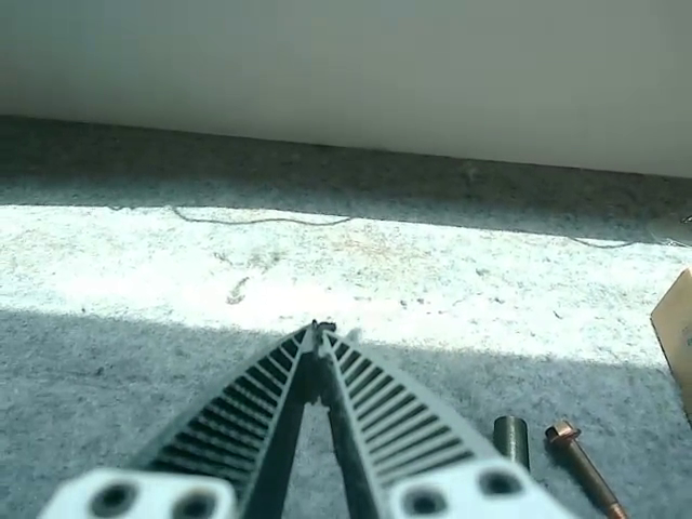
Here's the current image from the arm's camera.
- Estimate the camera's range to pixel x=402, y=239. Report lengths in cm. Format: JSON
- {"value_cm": 40.5}
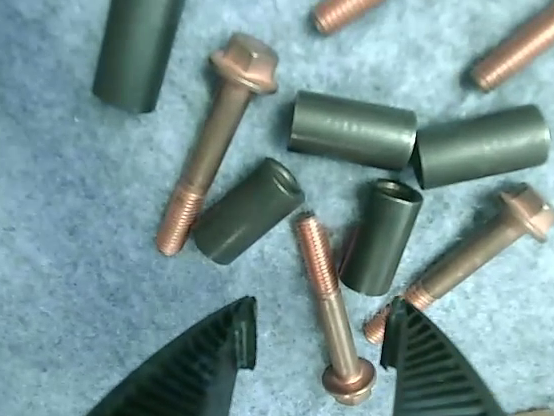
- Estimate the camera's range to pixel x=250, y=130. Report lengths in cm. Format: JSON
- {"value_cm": 13.8}
